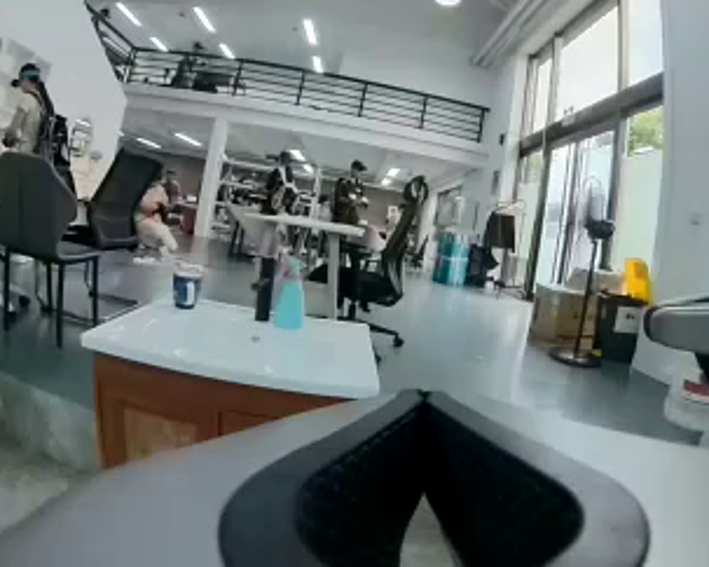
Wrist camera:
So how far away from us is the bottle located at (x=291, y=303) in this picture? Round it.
95cm
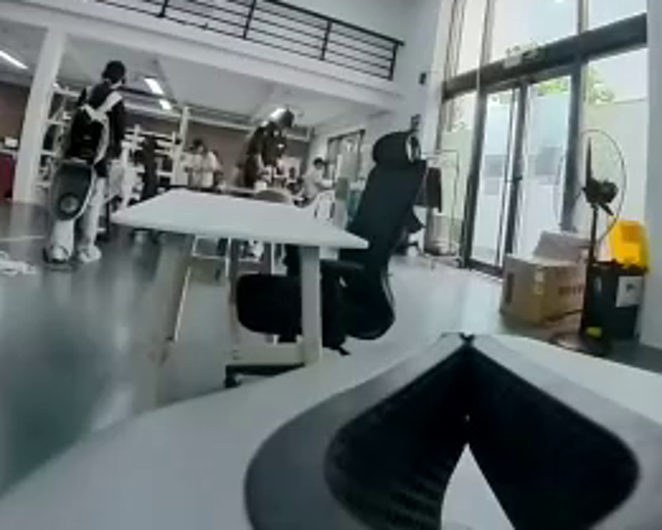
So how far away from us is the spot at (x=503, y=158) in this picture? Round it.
386cm
